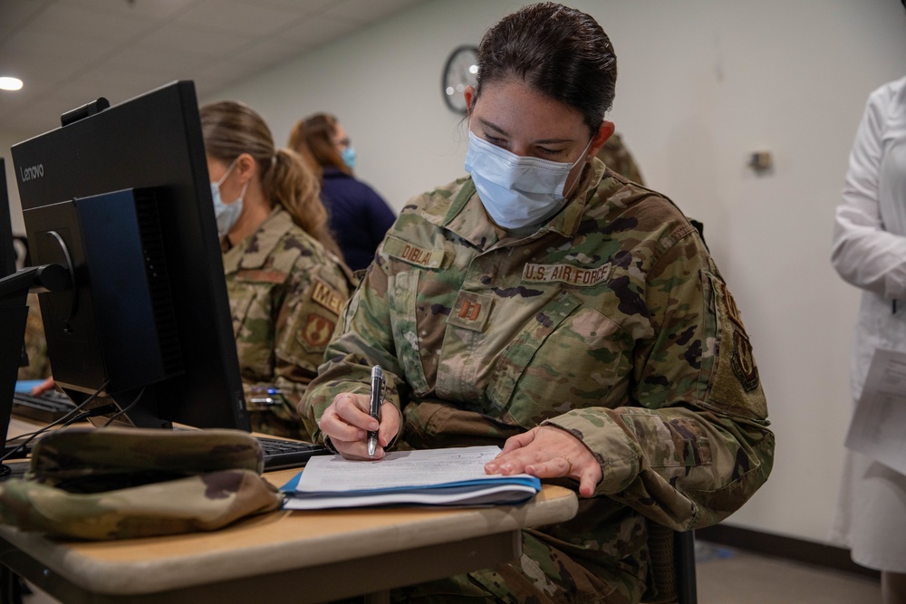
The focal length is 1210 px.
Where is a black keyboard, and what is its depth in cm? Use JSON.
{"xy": [288, 453], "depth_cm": 157.8}
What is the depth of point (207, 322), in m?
1.361
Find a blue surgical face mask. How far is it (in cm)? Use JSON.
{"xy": [516, 184], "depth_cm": 164.6}
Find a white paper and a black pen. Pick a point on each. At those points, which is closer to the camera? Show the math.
White paper: pixel (407, 481), depth ≈ 131.7 cm
Black pen: pixel (375, 406), depth ≈ 153.6 cm
Compare the depths: 131.7 < 153.6
Answer: white paper
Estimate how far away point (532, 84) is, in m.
1.595
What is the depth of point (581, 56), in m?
1.593
